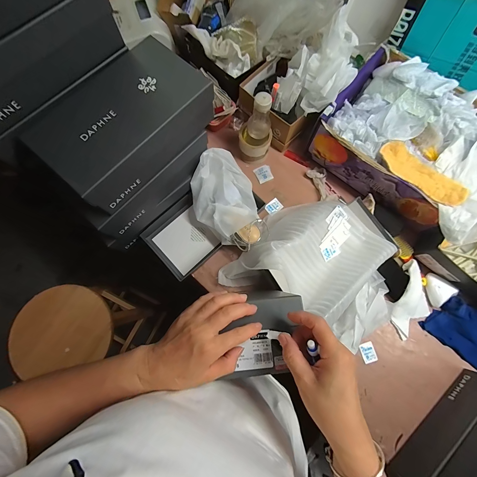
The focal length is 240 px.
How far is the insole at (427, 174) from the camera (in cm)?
54.7
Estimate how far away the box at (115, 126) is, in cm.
45.5
